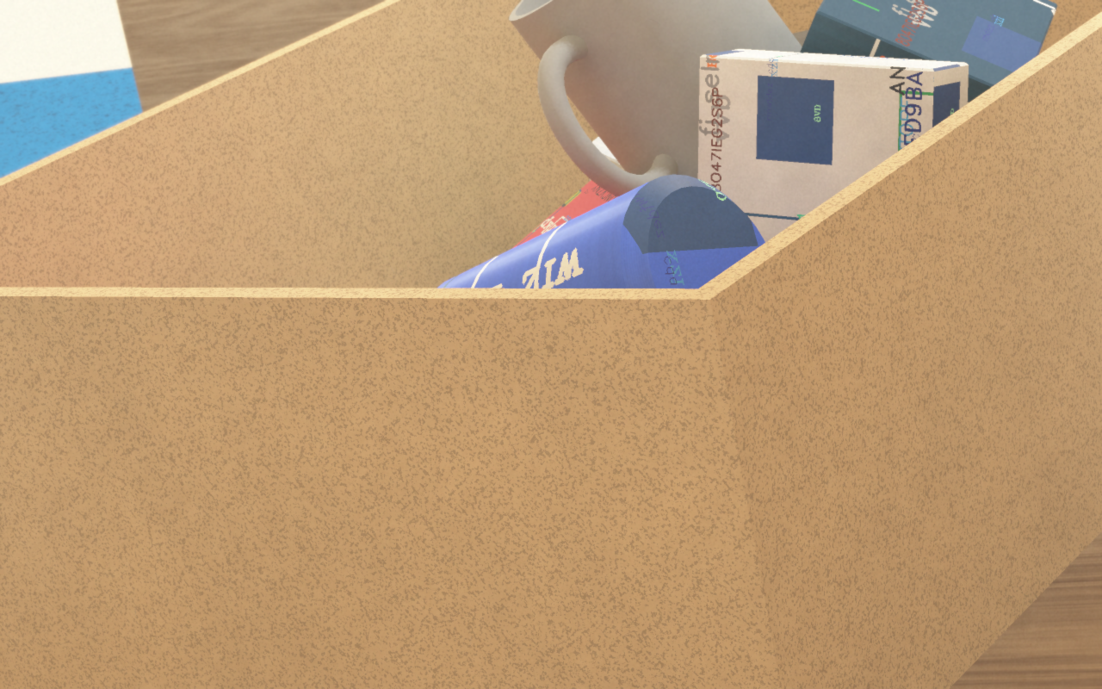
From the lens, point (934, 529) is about 38 in away.
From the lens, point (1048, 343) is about 41 in away.
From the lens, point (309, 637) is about 39 in away.
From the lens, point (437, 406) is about 36 in away.
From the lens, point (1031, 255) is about 40 in away.
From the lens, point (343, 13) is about 153 in away.
